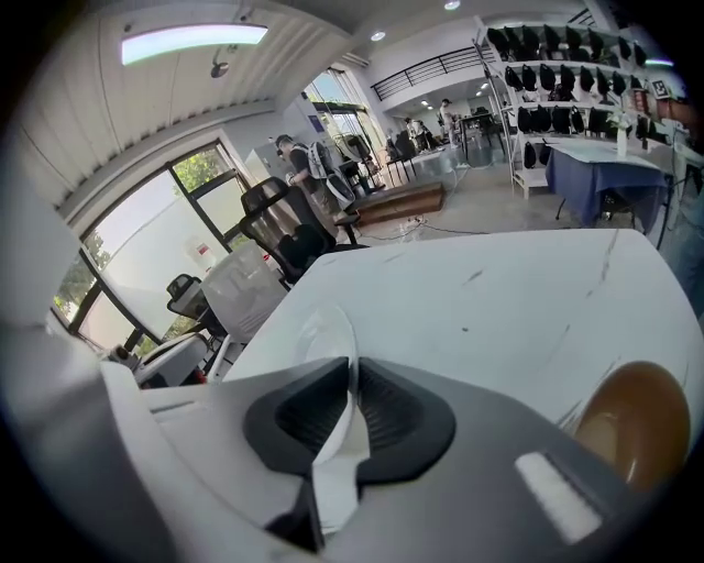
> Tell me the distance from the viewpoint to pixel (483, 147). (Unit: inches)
92.6 in
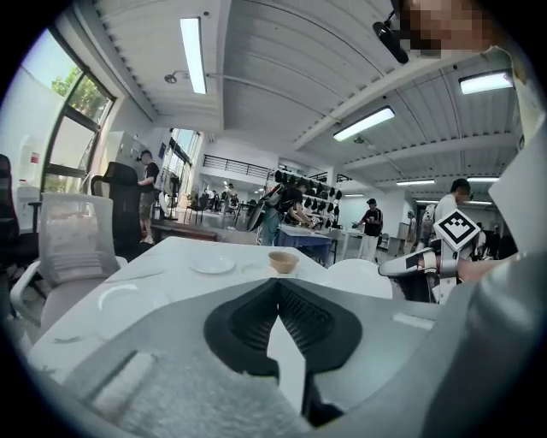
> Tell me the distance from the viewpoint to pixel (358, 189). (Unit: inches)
180.0 in
